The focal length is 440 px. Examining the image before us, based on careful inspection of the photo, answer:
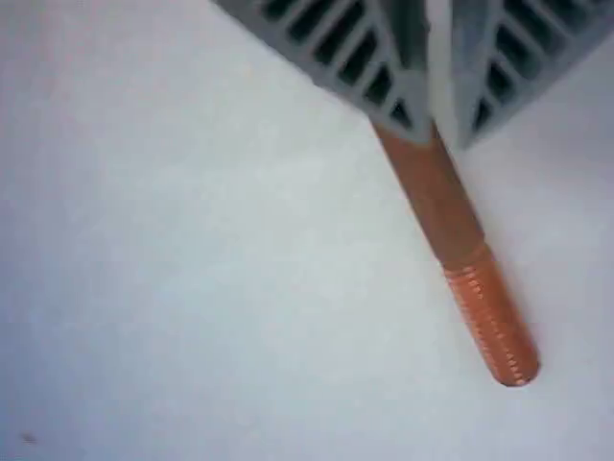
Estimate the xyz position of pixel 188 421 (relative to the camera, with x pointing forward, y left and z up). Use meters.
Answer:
(0.153, 0.038, -0.068)

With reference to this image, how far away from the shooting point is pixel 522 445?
0.154 metres

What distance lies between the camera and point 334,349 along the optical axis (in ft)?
0.529

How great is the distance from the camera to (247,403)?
6.10 inches

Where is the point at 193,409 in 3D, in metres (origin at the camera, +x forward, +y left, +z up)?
(0.154, 0.036, -0.065)

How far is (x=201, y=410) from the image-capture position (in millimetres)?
154

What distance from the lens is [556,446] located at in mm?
154

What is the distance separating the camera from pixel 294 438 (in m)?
0.153

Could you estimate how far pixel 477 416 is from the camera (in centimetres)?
15.7

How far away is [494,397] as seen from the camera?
6.25 inches

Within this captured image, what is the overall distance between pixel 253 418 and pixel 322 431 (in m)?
0.025
